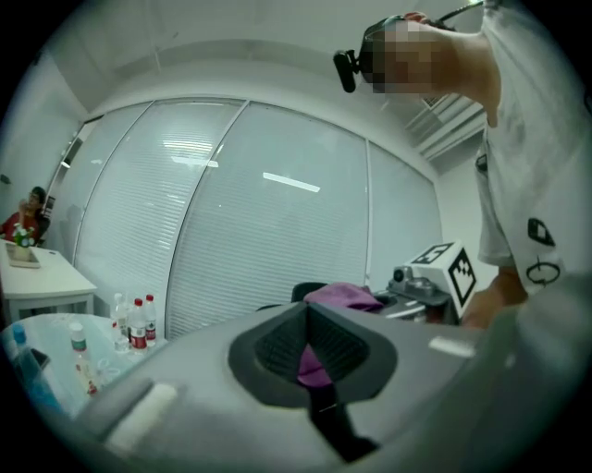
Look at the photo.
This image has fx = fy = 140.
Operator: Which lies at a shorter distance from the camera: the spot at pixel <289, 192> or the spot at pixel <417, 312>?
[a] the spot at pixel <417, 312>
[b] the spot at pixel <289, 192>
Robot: [a]
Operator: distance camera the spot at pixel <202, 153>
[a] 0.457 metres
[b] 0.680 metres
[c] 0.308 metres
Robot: [b]
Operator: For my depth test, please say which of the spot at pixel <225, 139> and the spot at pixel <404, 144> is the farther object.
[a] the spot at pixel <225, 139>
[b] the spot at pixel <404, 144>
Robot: [b]
